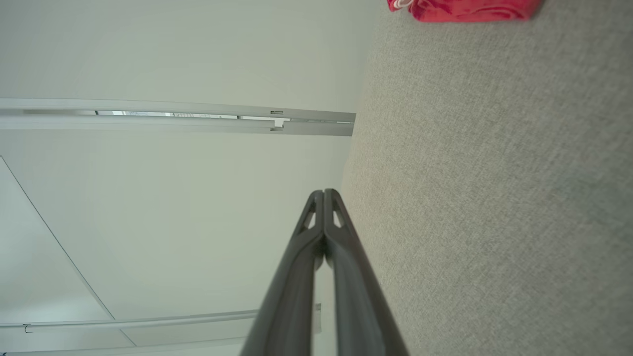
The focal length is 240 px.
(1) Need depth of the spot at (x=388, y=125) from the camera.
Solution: 10.0 inches.
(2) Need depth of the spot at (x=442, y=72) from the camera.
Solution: 6.8 inches.
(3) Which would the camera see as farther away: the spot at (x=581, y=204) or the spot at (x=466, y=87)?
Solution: The spot at (x=466, y=87).
